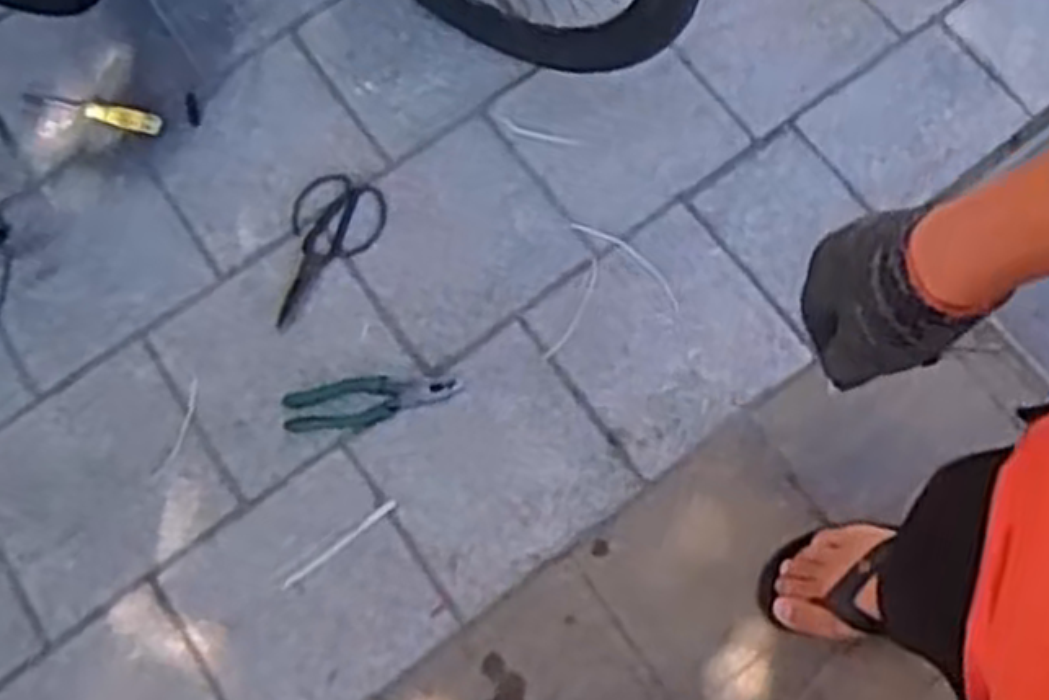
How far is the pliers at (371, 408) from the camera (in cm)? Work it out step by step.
Opposite edges: (281, 409), (460, 388)
Physical size across the view ~ 20.8 cm
Size in pixels = sqrt((460 - 281)**2 + (409 - 388)**2) = 180 px
Focal length ~ 1190 px
Distance from the camera = focal length * physical size / size in pixels = 1190 * 20.8 / 180 = 137.5 cm
